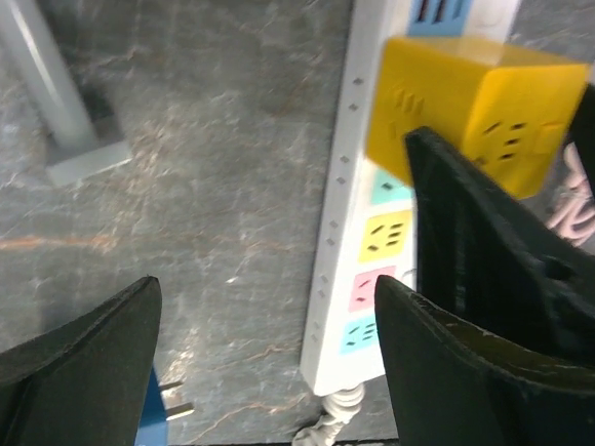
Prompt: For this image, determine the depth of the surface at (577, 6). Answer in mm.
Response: 284 millimetres

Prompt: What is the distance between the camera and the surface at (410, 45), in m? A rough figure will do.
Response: 0.19 metres

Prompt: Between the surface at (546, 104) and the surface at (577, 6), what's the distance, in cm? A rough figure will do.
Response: 16 centimetres

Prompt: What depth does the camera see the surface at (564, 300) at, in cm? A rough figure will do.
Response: 12 centimetres

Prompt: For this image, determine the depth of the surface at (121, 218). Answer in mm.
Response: 220 millimetres

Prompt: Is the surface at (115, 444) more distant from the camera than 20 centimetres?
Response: No

